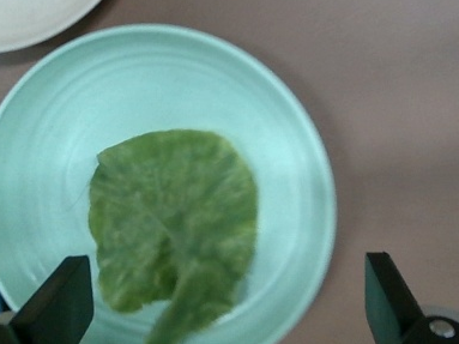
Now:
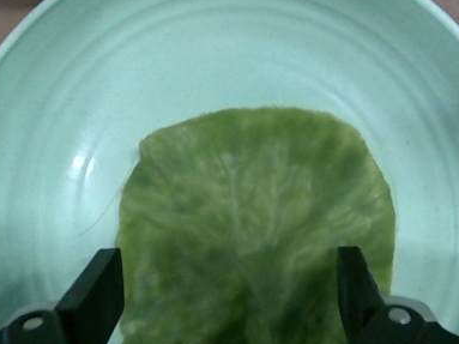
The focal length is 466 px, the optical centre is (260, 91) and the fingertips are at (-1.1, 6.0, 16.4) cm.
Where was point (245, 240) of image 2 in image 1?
[166, 209]
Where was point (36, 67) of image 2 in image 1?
[26, 111]
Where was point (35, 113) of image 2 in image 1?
[28, 137]
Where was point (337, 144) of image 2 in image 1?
[218, 149]
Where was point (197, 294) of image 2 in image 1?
[139, 242]
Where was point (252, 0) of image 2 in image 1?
[160, 59]
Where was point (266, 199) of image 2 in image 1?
[178, 184]
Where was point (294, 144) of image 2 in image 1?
[193, 150]
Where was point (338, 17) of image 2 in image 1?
[215, 68]
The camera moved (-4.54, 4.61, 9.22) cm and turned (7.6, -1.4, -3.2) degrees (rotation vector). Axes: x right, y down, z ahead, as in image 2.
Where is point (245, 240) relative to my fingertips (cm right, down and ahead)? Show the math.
In image 1: (166, 209)
Lens distortion: small
Corrected for the turn = (166, 209) rotated by (-7.6, 1.4, 3.2) degrees = (166, 271)
Parallax in x = 166 - 245 = -79 px
Pixels from centre = 166 - 260 = -94 px
Depth = (focal length * move right - pixels from centre * move ahead) / parallax = (466 * (-4.54) - (-94) * 9.22) / (-79) = (-2115.64 - (-866.68)) / (-79) = -1248.96 / (-79) = 15.8 cm
Right of the camera = (x - centre x) * depth / focal length = (245 - 260) * 15.8 / 466 = -0.5 cm
Down from the camera = (y - centre y) * depth / focal length = (240 - 91) * 15.8 / 466 = 5.1 cm
Offset = (right, down, depth) - fingertips = (-0.5, 5.1, 15.8) - (-1.1, 6.0, 16.4) = (0.6, -0.9, -0.6) cm
Between the fingers? yes
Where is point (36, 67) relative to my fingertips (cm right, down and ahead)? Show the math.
In image 1: (26, 111)
Lens distortion: small
Corrected for the turn = (26, 111) rotated by (-7.6, 1.4, 3.2) degrees = (35, 160)
Parallax in y = 160 - 67 = 93 px
Pixels from centre = 160 - 91 = 69 px
Depth = (focal length * move down - pixels from centre * move ahead) / parallax = (466 * 4.61 - 69 * 9.22) / 93 = (2148.26 - 636.18) / 93 = 1512.08 / 93 = 16.3 cm
Right of the camera = (x - centre x) * depth / focal length = (36 - 260) * 16.3 / 466 = -7.8 cm
Down from the camera = (y - centre y) * depth / focal length = (67 - 91) * 16.3 / 466 = -0.8 cm
Offset = (right, down, depth) - fingertips = (-7.8, -0.8, 16.3) - (-1.1, 6.0, 16.4) = (-6.7, -6.8, -0.1) cm
Between the fingers? no
